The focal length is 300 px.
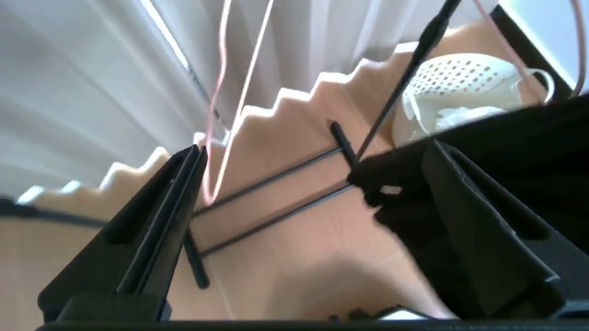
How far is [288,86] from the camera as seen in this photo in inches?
51.46

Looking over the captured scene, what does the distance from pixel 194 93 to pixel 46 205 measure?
0.890 meters

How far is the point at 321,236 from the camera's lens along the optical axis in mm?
1191

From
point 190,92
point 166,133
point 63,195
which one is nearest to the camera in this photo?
point 190,92

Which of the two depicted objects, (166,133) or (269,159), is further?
(269,159)

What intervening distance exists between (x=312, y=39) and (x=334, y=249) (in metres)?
0.779

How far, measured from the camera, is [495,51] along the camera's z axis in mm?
1433

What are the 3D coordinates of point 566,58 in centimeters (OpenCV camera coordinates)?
(115.2, -44.4, 124.2)

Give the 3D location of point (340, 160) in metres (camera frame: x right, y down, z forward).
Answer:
(0.211, -0.018, 1.279)

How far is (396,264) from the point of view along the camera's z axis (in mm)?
1152

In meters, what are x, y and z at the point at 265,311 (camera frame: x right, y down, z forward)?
(-0.097, 0.549, 1.113)

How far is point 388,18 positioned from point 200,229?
3.639 ft

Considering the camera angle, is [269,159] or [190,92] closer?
[190,92]

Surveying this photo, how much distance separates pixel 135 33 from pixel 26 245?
1080 millimetres

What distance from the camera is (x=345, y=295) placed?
3.679ft

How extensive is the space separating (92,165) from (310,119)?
0.892m

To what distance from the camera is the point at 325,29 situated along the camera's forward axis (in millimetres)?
1043

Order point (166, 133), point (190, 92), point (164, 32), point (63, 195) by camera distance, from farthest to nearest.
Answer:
point (63, 195) > point (166, 133) > point (190, 92) > point (164, 32)

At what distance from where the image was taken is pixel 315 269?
115.3 centimetres

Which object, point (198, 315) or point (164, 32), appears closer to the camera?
point (164, 32)

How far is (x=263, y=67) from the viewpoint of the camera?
1045 millimetres

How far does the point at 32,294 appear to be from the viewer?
1.141m

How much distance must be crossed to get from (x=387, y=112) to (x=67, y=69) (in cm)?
79.0
